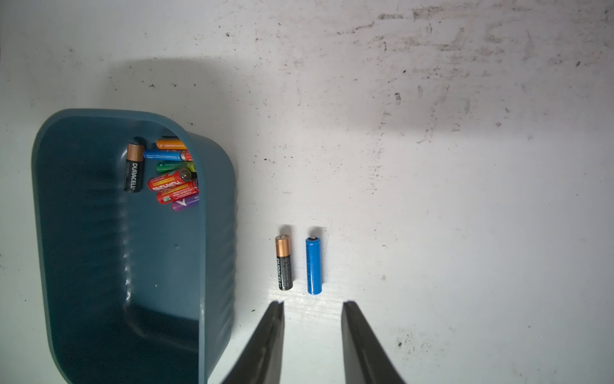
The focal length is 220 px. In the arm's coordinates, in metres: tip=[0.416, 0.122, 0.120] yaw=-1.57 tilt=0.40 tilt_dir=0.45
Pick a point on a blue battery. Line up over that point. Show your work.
Blue battery: pixel (313, 266)
Where the gripper would land: (329, 236)
Offset right in the picture ≈ -0.013 m
Offset up in the picture ≈ -0.023 m
Picture right, in the arm's axes = (cos(yaw), sin(yaw)) = (cos(-1.57), sin(-1.57)) = (0.001, -1.000)
Picture up, in the arm's axes = (-sin(yaw), cos(yaw)) = (1.000, 0.001)
Move = offset right × picture right + offset up × picture up = -0.013 × (0.001, -1.000) + (-0.023) × (1.000, 0.001) = (-0.023, 0.013) m
Target = tip + move = (0.416, 0.122) + (-0.023, 0.013) = (0.393, 0.135) m
Distance to move = √((-0.023)² + 0.013²) = 0.026 m
Lined up before moving (within 0.02 m)? 0.026 ≥ 0.02, so no
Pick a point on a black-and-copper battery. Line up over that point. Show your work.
Black-and-copper battery: pixel (283, 262)
Where the gripper would land: (329, 236)
Offset right in the picture ≈ -0.042 m
Offset up in the picture ≈ -0.022 m
Picture right, in the arm's axes = (cos(yaw), sin(yaw)) = (cos(-1.57), sin(-1.57)) = (0.001, -1.000)
Picture up, in the arm's axes = (-sin(yaw), cos(yaw)) = (1.000, 0.001)
Move = offset right × picture right + offset up × picture up = -0.042 × (0.001, -1.000) + (-0.022) × (1.000, 0.001) = (-0.022, 0.042) m
Target = tip + move = (0.416, 0.122) + (-0.022, 0.042) = (0.394, 0.164) m
Distance to move = √((-0.022)² + 0.042²) = 0.047 m
Lined up before moving (within 0.02 m)? 0.047 ≥ 0.02, so no
